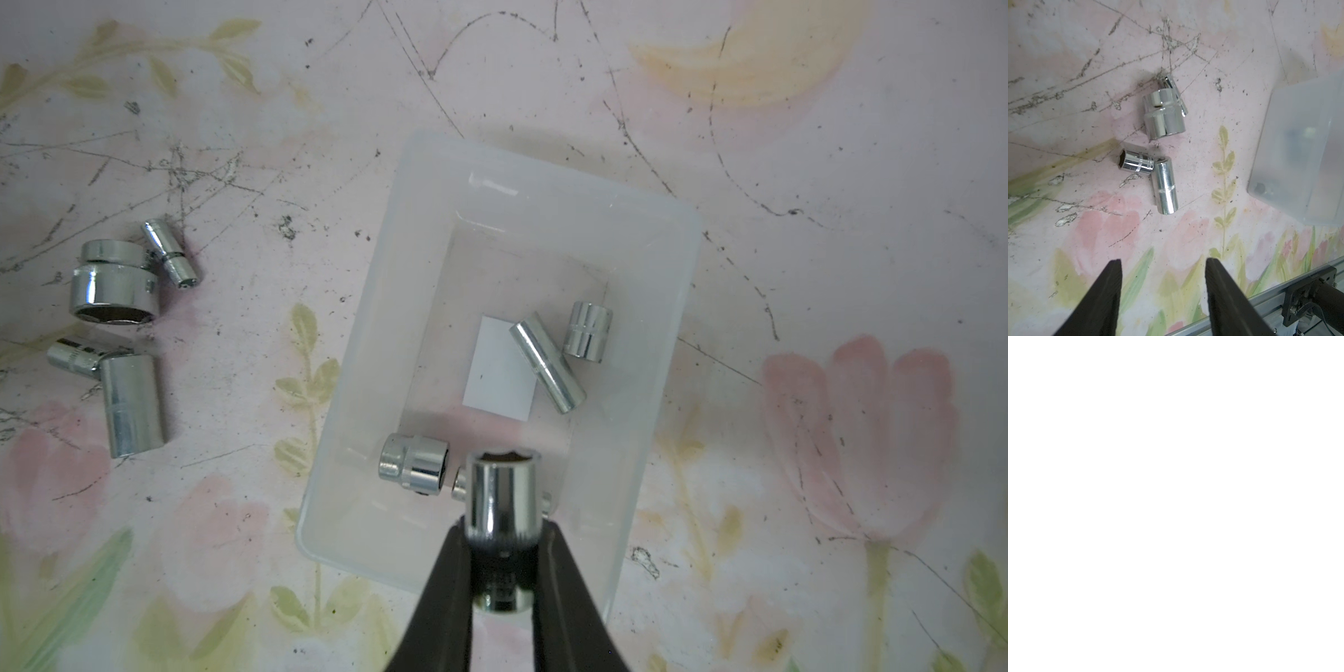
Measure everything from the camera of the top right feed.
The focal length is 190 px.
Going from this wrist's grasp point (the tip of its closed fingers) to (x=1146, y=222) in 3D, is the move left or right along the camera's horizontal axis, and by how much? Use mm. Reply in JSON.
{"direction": "left", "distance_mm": 22}

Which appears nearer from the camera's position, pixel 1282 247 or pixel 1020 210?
pixel 1020 210

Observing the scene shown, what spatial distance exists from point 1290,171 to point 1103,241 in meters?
0.20

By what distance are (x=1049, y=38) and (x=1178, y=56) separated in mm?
100

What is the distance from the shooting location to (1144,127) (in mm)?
162

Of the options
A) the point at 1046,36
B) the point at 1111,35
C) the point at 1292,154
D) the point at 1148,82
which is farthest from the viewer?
the point at 1292,154

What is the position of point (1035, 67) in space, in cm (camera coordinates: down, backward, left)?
(-6.1, -11.4, 9.1)

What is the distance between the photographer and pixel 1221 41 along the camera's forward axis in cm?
19.1

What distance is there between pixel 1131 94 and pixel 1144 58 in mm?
30

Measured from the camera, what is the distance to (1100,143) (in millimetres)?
144

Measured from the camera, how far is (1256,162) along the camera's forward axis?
0.813ft

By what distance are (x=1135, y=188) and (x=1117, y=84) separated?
0.08m

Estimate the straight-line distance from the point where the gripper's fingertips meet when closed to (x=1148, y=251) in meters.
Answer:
0.10

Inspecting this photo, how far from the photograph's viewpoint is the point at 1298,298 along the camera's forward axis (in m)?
0.38

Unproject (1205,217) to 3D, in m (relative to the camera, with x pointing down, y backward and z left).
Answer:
(0.053, -0.222, -0.034)

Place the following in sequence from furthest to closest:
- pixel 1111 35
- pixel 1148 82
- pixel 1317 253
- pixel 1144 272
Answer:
1. pixel 1317 253
2. pixel 1144 272
3. pixel 1148 82
4. pixel 1111 35

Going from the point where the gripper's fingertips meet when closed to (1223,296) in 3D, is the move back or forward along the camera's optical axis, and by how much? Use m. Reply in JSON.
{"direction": "back", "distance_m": 0.023}

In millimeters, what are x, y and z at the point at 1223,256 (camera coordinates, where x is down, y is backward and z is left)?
(107, -252, -61)

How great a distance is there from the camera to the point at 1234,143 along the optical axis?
0.743 feet

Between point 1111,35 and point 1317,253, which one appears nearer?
point 1111,35

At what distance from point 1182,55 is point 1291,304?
436mm

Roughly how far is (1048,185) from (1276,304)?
415 millimetres

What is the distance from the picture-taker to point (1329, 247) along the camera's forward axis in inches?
17.77

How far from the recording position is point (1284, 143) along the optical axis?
221mm

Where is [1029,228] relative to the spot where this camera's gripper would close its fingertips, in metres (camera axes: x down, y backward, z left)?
(-0.008, -0.031, 0.097)

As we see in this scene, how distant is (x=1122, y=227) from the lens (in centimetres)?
16.6

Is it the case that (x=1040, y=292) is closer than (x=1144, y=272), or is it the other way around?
(x=1040, y=292)
